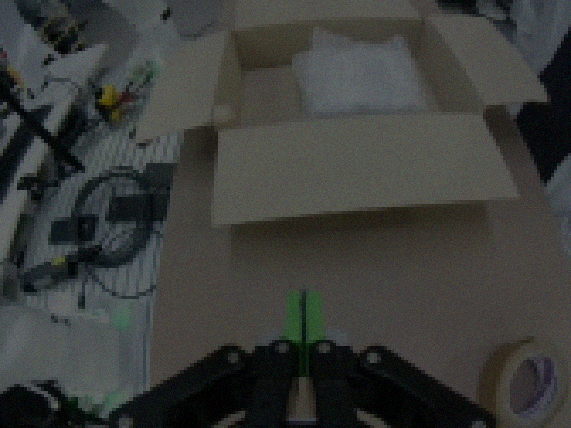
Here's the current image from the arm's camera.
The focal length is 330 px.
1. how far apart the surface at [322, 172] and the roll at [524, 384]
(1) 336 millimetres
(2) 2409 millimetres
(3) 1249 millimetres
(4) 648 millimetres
1
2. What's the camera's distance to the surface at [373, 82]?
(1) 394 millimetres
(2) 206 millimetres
1
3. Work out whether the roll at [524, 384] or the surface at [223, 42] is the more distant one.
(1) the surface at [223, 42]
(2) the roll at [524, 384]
1
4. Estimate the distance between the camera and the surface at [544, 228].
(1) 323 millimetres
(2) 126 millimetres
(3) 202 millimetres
1
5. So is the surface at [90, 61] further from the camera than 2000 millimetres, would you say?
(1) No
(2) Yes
1
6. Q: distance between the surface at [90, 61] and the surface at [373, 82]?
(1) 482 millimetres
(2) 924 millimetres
2
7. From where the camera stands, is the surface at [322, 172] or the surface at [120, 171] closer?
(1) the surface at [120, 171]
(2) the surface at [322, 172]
2
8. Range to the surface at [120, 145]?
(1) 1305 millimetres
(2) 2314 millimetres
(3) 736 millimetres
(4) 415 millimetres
3
